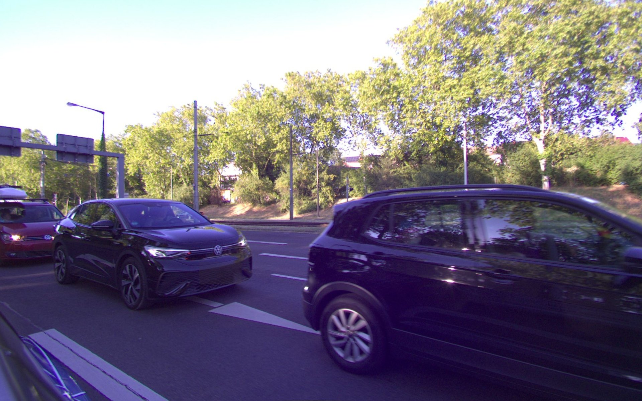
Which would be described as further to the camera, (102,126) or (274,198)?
(274,198)

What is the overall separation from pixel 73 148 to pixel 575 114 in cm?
4890

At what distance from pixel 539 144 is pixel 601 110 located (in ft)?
20.3

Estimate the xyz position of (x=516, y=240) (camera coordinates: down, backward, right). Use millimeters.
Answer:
(404, -3363, 2020)

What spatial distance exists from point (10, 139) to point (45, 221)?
19396mm

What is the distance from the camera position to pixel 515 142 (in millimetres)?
39456

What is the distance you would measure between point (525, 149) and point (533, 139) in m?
3.53

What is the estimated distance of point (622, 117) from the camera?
112 ft

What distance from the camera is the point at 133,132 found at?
2477 inches

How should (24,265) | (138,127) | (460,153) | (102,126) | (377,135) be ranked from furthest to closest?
1. (138,127)
2. (377,135)
3. (460,153)
4. (102,126)
5. (24,265)

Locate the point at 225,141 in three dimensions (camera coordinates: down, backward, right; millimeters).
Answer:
(-7947, -47242, -12822)

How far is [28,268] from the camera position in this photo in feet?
28.9

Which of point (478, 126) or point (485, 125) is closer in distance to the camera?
point (485, 125)

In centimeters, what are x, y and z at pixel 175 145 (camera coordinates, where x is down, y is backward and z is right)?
(-917, -5879, -2471)

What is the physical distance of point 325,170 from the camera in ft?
180

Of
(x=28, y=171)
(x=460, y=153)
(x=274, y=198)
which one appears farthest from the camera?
(x=28, y=171)

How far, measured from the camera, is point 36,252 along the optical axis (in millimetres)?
8204

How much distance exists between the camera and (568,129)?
3474 cm

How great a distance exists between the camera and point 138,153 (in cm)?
6899

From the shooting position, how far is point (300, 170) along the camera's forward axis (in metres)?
47.4

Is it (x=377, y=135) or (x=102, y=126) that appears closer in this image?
(x=102, y=126)

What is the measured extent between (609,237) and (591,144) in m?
41.1

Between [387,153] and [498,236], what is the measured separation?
39.2m
